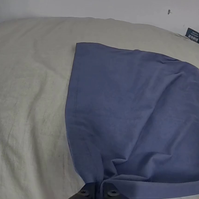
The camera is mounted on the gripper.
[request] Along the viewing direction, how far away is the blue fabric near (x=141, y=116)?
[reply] about 9.4 inches
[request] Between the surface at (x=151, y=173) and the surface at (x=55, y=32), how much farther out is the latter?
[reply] about 14.2 inches
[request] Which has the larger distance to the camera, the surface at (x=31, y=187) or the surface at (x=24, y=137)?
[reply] the surface at (x=24, y=137)
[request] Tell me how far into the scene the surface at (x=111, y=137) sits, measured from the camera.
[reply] about 8.1 inches
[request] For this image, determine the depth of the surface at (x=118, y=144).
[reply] about 7.8 inches
